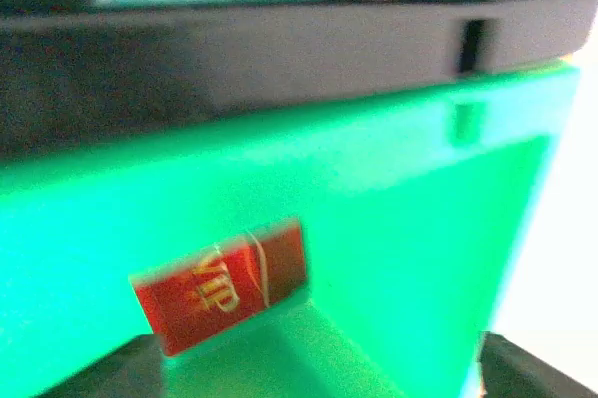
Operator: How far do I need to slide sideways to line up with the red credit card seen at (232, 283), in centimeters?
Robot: I'd say 3.1 cm left.
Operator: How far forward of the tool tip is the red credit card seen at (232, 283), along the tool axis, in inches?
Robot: Looks like 1.7 in.
